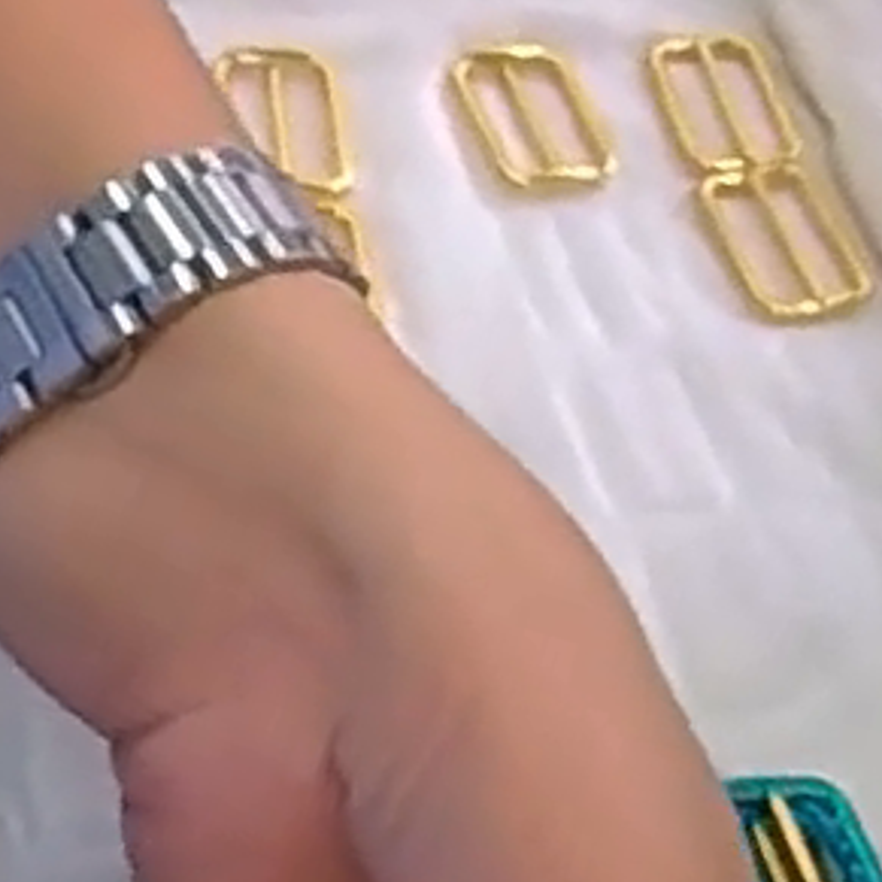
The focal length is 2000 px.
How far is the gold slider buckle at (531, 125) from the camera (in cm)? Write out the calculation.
Endpoints: (491, 45), (567, 186)
True size ≈ 3.8 cm
Size in pixels = √((567 − 491)² + (186 − 45)²) = 160 px
Distance = focal length × true size ÷ size in pixels = 2000 × 3.8 ÷ 160 = 47.5 cm
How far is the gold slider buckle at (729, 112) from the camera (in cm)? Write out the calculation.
Endpoints: (649, 50), (796, 166)
True size ≈ 4.5 cm
Size in pixels = √((796 − 649)² + (166 − 50)²) = 187 px
Distance = focal length × true size ÷ size in pixels = 2000 × 4.5 ÷ 187 = 48.1 cm
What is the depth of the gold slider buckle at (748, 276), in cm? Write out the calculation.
Endpoints: (735, 160), (828, 315)
True size ≈ 4.2 cm
Size in pixels = √((828 − 735)² + (315 − 160)²) = 181 px
Distance = focal length × true size ÷ size in pixels = 2000 × 4.2 ÷ 181 = 46.4 cm
